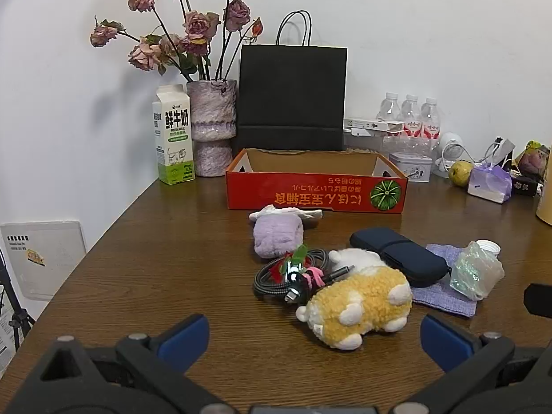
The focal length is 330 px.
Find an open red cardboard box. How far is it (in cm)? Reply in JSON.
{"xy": [317, 199], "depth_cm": 58.5}
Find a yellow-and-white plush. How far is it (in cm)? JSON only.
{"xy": [357, 302], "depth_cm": 27.7}
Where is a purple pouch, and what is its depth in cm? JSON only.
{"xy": [443, 294], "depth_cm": 36.6}
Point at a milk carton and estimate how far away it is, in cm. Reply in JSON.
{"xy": [174, 136], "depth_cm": 68.5}
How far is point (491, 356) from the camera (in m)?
0.081
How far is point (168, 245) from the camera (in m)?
0.456
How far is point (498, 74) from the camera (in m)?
0.859
